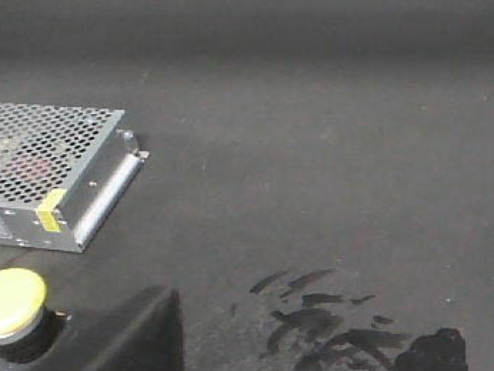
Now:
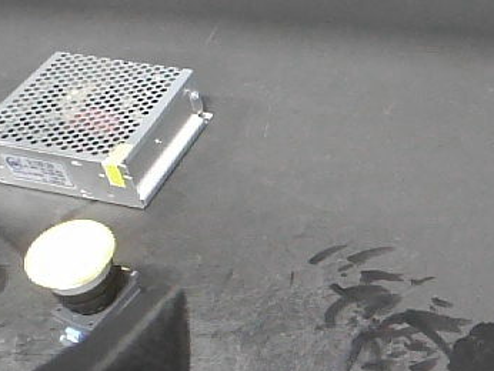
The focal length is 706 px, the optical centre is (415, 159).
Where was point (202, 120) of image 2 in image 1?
[138, 159]
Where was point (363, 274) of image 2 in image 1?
[304, 299]
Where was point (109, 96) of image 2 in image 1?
[41, 142]
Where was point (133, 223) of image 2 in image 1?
[71, 267]
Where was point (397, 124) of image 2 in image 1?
[334, 148]
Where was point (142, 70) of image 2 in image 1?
[73, 114]
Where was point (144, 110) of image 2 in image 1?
[77, 154]
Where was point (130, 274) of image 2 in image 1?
[66, 319]
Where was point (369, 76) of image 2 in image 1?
[304, 103]
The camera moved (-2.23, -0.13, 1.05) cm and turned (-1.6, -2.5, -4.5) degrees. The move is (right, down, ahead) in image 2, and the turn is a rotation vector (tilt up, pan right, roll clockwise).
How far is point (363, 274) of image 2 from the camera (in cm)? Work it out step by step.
In image 1: (304, 299)
Lens distortion: small
With the camera's turn undone = (304, 299) rotated by (1.6, 2.5, 4.5) degrees = (326, 270)
Parallax in x = 326 − 363 = -37 px
Pixels from centre = 326 − 415 = -89 px
Depth = (focal length × move right − pixels from centre × move ahead) ÷ parallax = (706 × (-2.23) − (-89) × 1.05) ÷ (-37) = (-1574.38 − (-93.45)) ÷ (-37) = -1480.93 ÷ (-37) = 40.0 cm
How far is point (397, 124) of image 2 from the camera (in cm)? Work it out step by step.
In image 1: (334, 148)
Lens distortion: small
With the camera's turn undone = (334, 148) rotated by (1.6, 2.5, 4.5) degrees = (367, 123)
Parallax in x = 367 − 397 = -30 px
Pixels from centre = 367 − 415 = -48 px
Depth = (focal length × move right − pixels from centre × move ahead) ÷ parallax = (706 × (-2.23) − (-48) × 1.05) ÷ (-30) = (-1574.38 − (-50.4)) ÷ (-30) = -1523.98 ÷ (-30) = 50.8 cm
